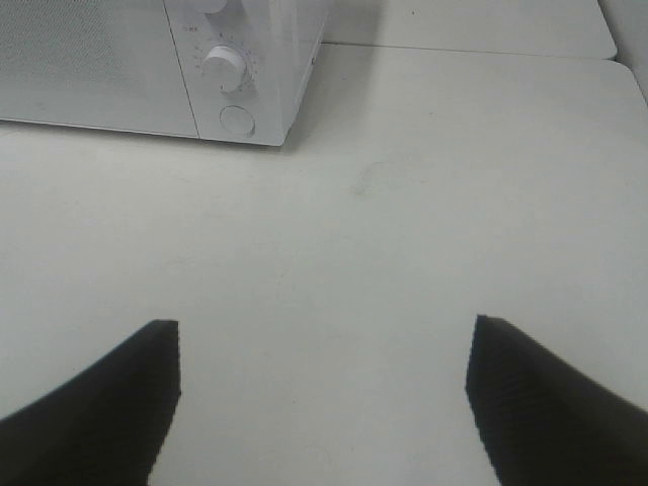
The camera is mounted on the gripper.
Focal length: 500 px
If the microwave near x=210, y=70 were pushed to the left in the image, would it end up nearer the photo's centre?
No
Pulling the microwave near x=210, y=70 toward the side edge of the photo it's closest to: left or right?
Left
